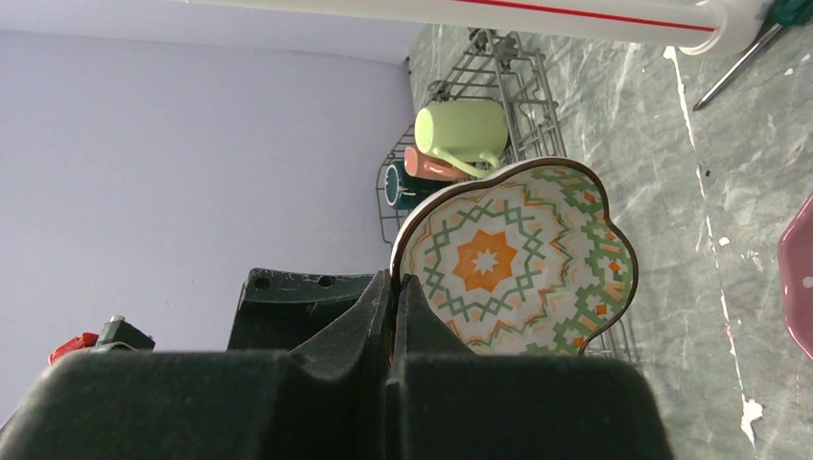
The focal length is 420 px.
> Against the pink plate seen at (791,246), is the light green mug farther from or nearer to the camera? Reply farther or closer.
Farther.
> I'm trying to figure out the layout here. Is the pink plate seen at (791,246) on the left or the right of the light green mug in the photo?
Right.
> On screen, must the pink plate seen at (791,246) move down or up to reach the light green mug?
Up.
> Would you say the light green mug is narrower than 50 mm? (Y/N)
N.
